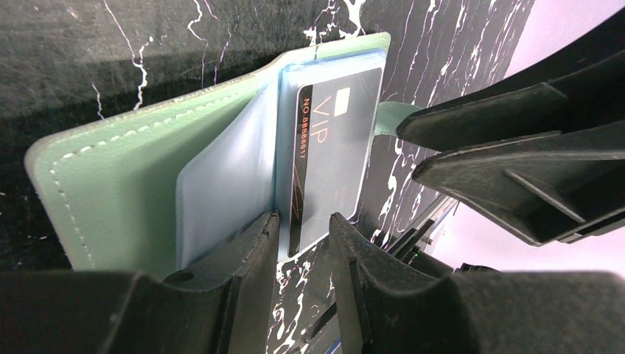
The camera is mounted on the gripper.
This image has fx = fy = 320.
- Estimate the straight-line distance from the gripper tips to the card holder near (105, 166). Measure in millimeters.
- 88 millimeters
